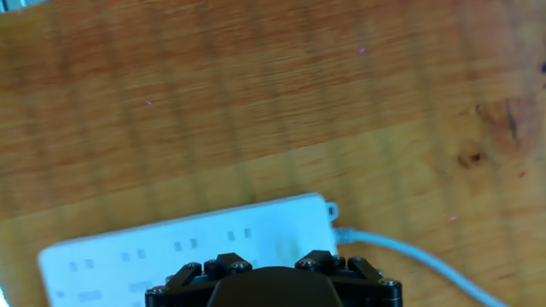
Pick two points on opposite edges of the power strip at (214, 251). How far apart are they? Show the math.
True size ≈ 22.5 cm
Edge pixels: (44, 286), (331, 228)
Apparent size = √((331 - 44)² + (286 - 228)²) = 293 px
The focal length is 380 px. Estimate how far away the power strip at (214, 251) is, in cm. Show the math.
Depth = focal length × true size / apparent size = 380 × 22.5 / 293 = 29.2 cm
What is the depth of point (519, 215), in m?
0.312
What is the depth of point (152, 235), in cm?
29.3
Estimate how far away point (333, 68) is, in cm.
30.8
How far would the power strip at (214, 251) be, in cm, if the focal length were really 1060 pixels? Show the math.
Depth = focal length × true size / apparent size = 1060 × 22.5 / 293 = 81.4 cm
